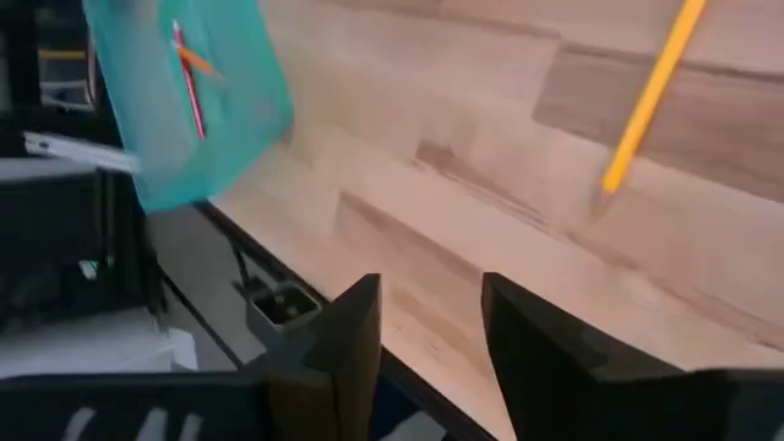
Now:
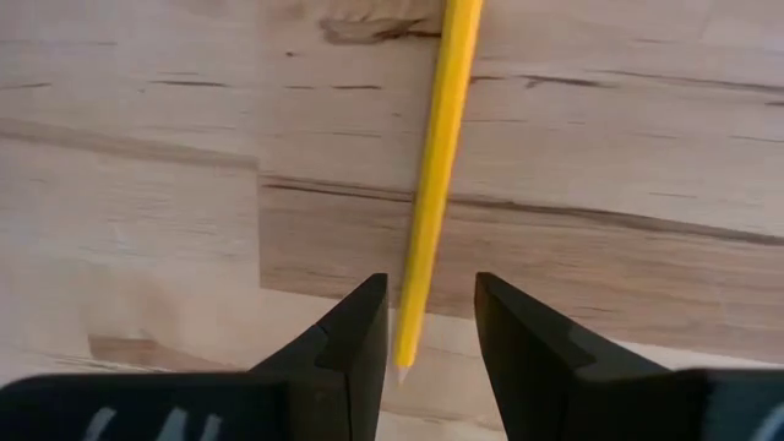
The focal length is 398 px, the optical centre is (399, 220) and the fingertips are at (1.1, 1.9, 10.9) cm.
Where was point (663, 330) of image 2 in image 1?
out of view
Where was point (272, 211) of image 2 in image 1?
[560, 68]
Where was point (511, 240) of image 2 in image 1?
[721, 100]
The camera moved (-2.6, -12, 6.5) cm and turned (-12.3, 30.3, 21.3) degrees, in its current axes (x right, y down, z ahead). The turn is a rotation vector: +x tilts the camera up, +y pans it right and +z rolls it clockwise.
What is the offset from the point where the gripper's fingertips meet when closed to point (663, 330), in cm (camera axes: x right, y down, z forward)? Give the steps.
Match in image 1: out of view, so can't triangulate
Depth ≈ 13.0 cm
Right of the camera = (x - centre x) * depth / focal length = (663 - 399) * 13.0 / 398 = 8.6 cm
Down from the camera = (y - centre y) * depth / focal length = (330 - 220) * 13.0 / 398 = 3.6 cm
From the fingertips = (right, down, depth) - fingertips = (8.6, 3.6, 13.0) - (1.1, 1.9, 10.9) = (7.5, 1.7, 2.1) cm
Between the fingers? no
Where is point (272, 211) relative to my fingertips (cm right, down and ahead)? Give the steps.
Match in image 1: (560, 68)
Lens distortion: small
With the camera's turn undone = (560, 68) rotated by (12.3, -30.3, -21.3) degrees = (262, -47)
Shift in y = -47 - 211 = -258 px
Pixels from centre = -47 - 220 = -267 px
Depth = (focal length * move down - pixels from centre * move ahead) / shift = (398 * (-12) - (-267) * 6.5) / (-258) = (-4776 - (-1735.5)) / (-258) = -3040.5 / (-258) = 11.8 cm
Right of the camera = (x - centre x) * depth / focal length = (272 - 399) * 11.8 / 398 = -3.8 cm
Down from the camera = (y - centre y) * depth / focal length = (211 - 220) * 11.8 / 398 = -0.3 cm
From the fingertips = (right, down, depth) - fingertips = (-3.8, -0.3, 11.8) - (1.1, 1.9, 10.9) = (-4.9, -2.2, 0.9) cm
Between the fingers? no
